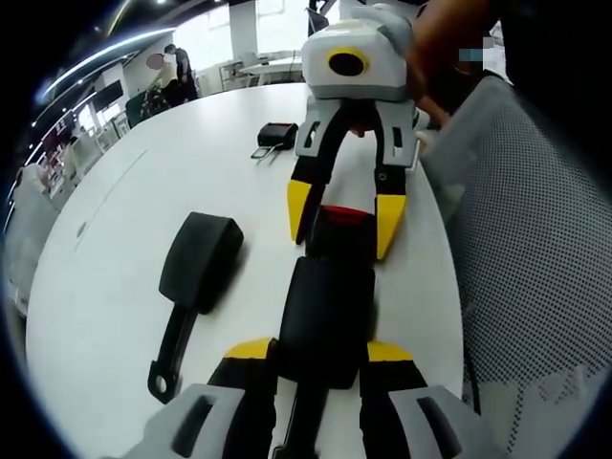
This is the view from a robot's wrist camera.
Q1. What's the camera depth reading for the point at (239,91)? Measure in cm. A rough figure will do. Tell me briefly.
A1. It's about 51 centimetres away.

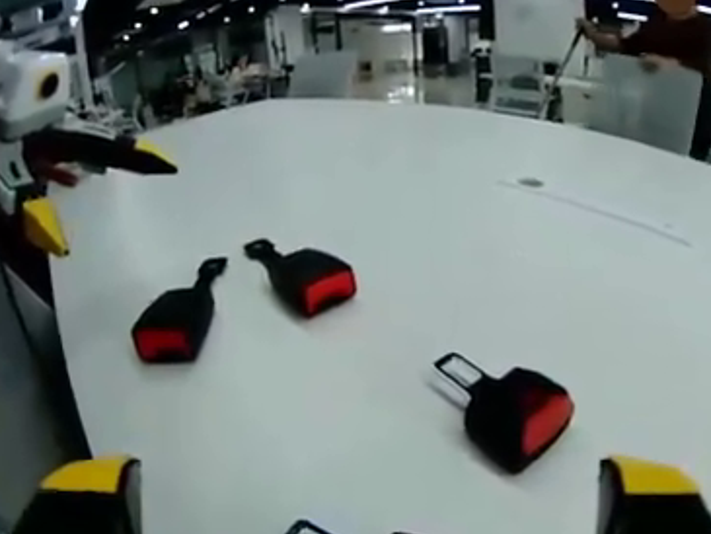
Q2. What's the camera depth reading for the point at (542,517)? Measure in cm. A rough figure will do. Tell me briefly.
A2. It's about 16 centimetres away.

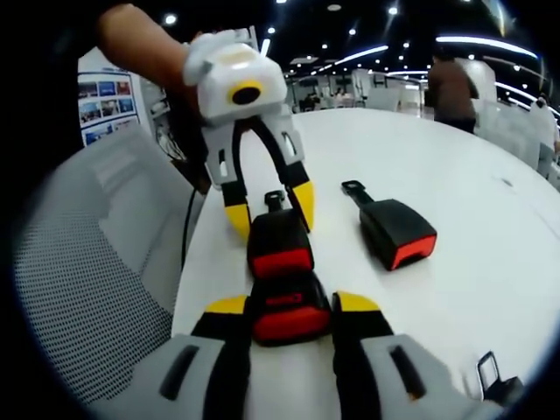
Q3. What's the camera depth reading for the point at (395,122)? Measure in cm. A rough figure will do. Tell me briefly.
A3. It's about 67 centimetres away.

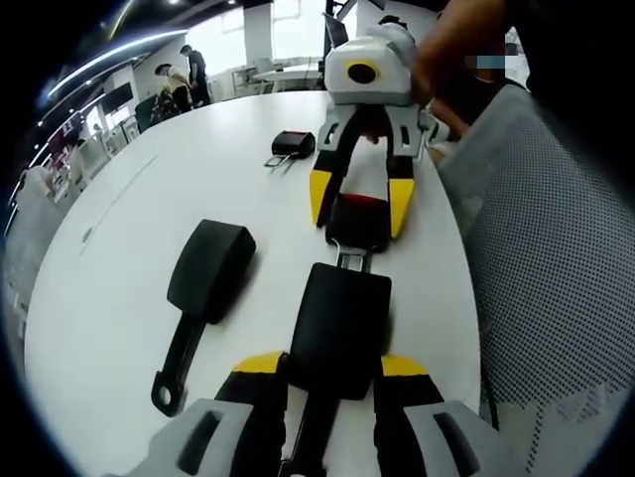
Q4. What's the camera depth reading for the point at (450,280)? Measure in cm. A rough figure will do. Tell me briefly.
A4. It's about 15 centimetres away.

